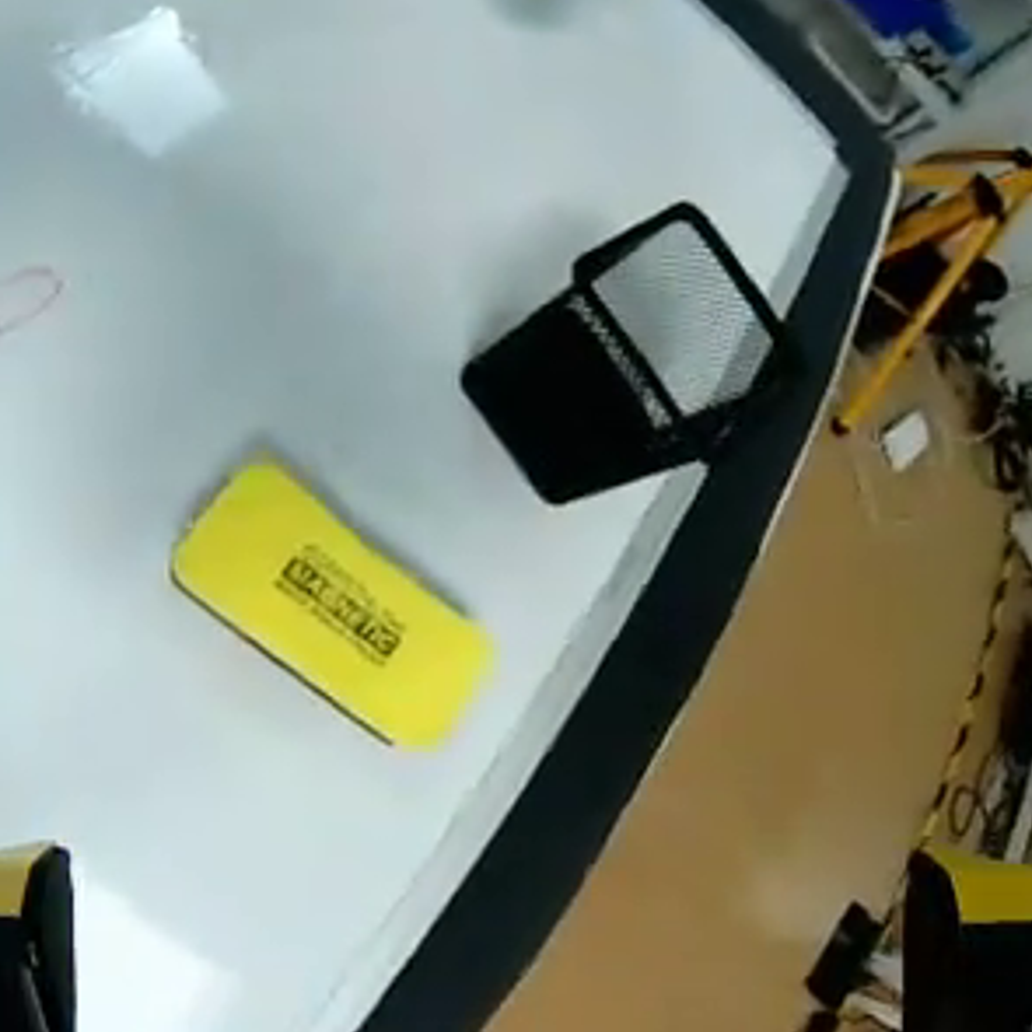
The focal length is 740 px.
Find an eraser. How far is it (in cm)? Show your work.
Location: (334, 603)
Opposite edges: (202, 503), (464, 713)
Size in the image = √((464 - 202)² + (713 - 503)²) = 336 px
Real size ≈ 11.3 cm
Depth = focal length · real size / size in the image = 740 · 11.3 / 336 = 24.9 cm
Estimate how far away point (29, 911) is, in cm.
6.9
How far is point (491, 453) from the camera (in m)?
0.303
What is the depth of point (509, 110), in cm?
34.1
